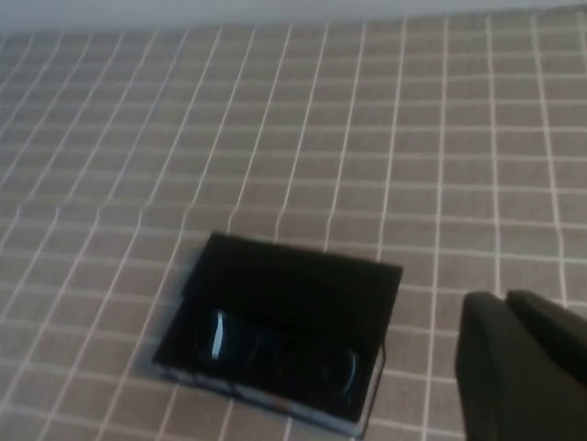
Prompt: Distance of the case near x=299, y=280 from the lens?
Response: 17.2 in

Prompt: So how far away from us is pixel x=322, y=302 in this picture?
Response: 16.6 in

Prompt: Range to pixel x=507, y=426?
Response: 2.9 in

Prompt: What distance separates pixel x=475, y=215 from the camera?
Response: 19.4 in

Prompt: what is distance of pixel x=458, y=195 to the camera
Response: 20.0 in

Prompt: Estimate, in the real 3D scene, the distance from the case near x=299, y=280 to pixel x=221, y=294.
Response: 2.5 in

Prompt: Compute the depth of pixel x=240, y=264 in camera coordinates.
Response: 18.0 in

